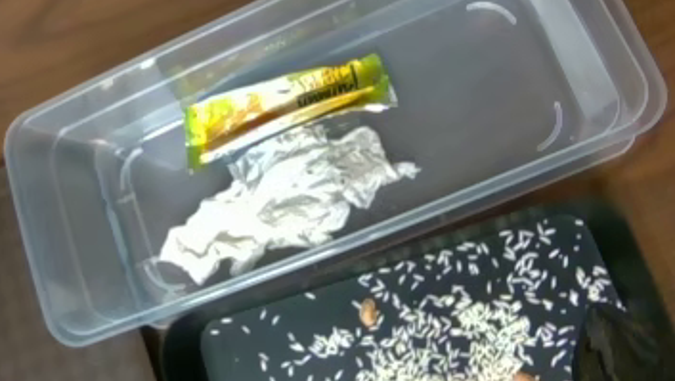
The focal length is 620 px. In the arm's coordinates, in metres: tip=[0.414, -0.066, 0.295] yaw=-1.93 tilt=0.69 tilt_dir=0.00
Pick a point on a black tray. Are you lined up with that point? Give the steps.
Black tray: pixel (276, 299)
Where the gripper would land if lowered straight down: (398, 285)
Error right in the image ≈ -0.076 m
Error up in the image ≈ -0.010 m
Image right, in the arm's axes = (cos(yaw), sin(yaw)) = (cos(-1.93), sin(-1.93)) = (-0.352, -0.936)
Image up, in the arm's axes = (-sin(yaw), cos(yaw)) = (0.936, -0.352)
Move = error right × image right + error up × image up = -0.076 × (-0.352, -0.936) + (-0.010) × (0.936, -0.352) = (0.017, 0.075) m
Target = tip + move = (0.414, -0.066) + (0.017, 0.075) = (0.431, 0.009) m
Distance to move = √(0.017² + 0.075²) = 0.077 m
Lined up (within 0.02 m)? 0.077 ≥ 0.02, so no
